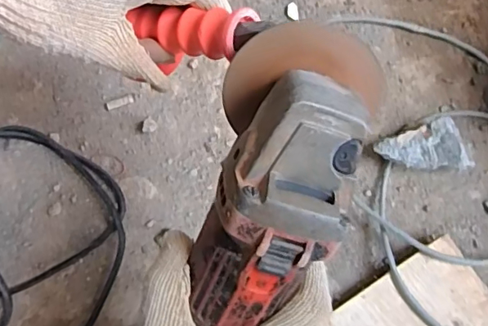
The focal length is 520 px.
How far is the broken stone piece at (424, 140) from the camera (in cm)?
53.7
